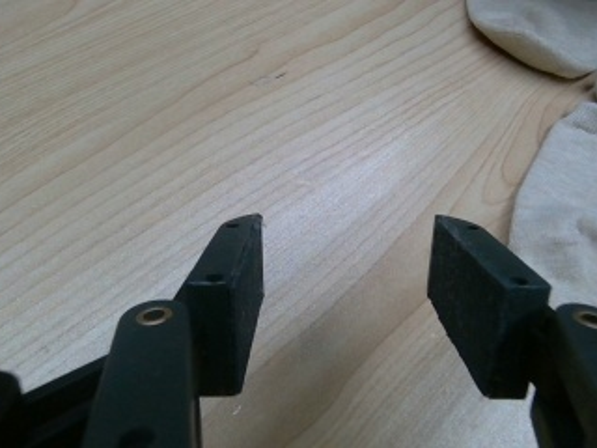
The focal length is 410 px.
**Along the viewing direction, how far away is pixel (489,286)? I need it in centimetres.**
It's about 7.3 centimetres away.

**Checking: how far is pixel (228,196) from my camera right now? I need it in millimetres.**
Estimated at 158 millimetres.

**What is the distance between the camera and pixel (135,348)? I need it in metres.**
It's about 0.061 metres away.

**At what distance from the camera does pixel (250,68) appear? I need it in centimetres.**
About 19.5 centimetres.

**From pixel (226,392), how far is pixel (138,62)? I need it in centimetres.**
That's roughly 17.1 centimetres.

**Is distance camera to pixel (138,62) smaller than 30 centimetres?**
yes

